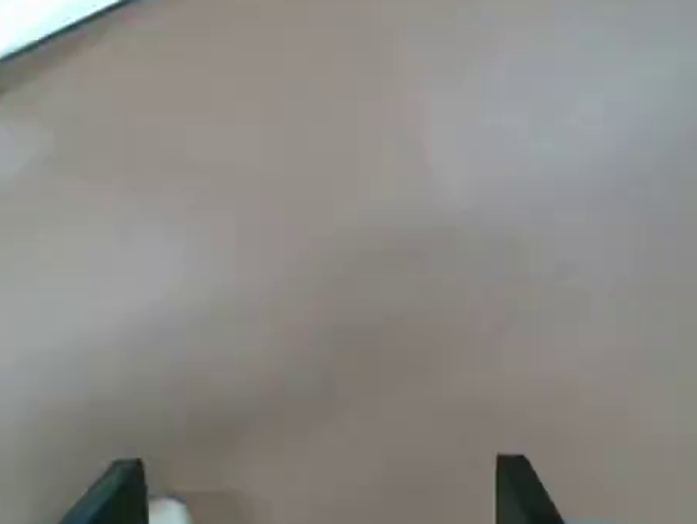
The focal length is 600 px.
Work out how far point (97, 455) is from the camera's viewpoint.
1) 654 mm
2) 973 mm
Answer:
1
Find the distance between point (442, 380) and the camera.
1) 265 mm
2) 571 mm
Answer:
2
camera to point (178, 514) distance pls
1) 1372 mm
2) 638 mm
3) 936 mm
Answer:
2
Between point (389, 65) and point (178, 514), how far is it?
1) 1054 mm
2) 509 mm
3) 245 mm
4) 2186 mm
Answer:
2
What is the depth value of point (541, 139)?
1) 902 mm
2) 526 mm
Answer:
2
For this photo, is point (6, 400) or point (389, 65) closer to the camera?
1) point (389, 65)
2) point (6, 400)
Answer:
1
